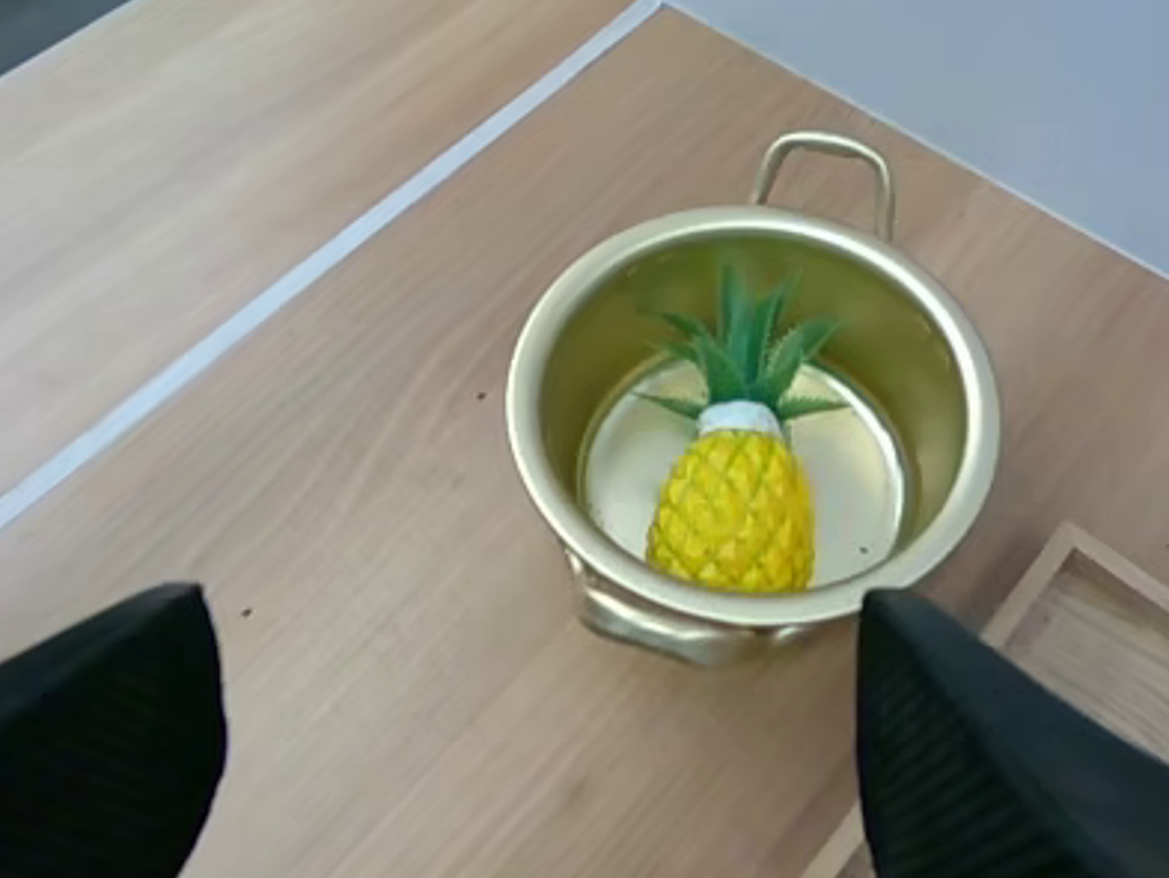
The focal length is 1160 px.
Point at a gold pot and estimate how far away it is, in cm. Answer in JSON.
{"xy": [902, 462], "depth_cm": 44.1}
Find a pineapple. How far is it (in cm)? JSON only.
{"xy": [730, 528], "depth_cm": 37.7}
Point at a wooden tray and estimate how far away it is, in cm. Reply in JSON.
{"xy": [1108, 638], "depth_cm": 40.4}
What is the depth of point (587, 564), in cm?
35.5
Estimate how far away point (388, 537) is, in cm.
43.7
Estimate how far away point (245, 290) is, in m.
0.51
